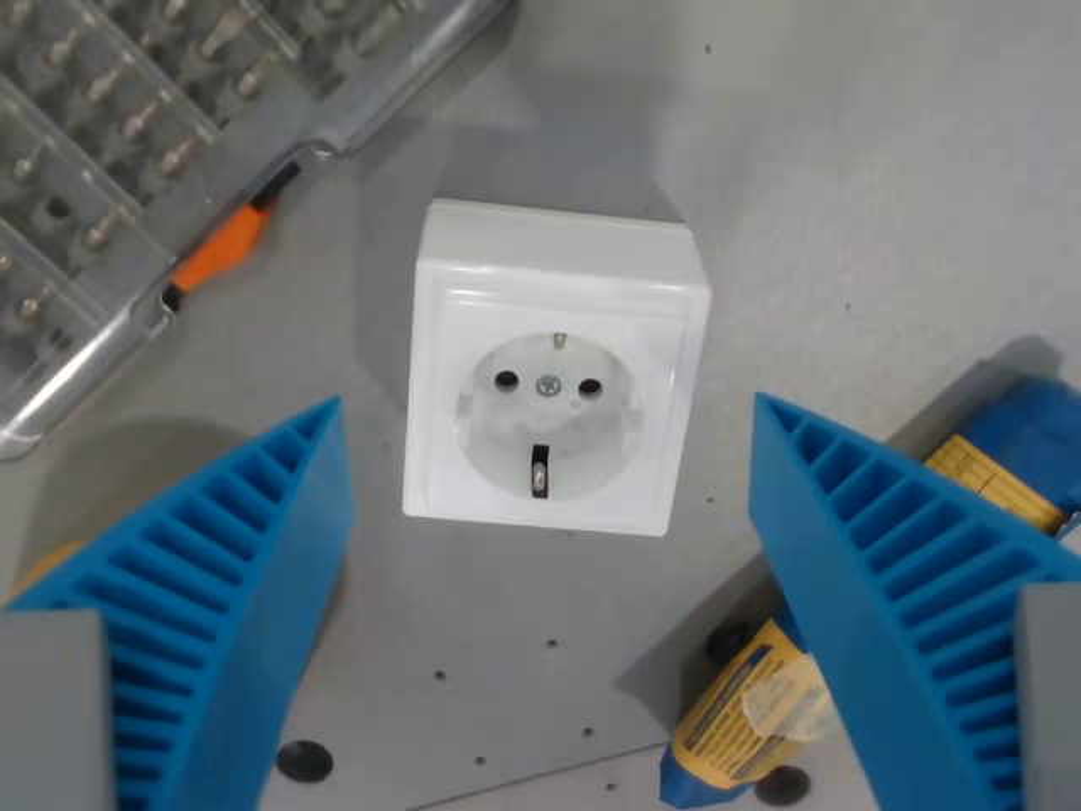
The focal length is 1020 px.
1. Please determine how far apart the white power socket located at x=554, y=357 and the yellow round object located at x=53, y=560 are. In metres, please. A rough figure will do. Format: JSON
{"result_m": 0.16}
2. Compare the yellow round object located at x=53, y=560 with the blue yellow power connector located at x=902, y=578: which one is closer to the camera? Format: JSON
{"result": "blue yellow power connector"}
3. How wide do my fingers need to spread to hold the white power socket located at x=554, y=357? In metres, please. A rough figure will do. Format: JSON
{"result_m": 0.06}
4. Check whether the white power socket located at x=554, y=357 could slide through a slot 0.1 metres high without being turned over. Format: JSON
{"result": true}
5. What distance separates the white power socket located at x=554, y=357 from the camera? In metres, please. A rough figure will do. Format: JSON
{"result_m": 0.23}
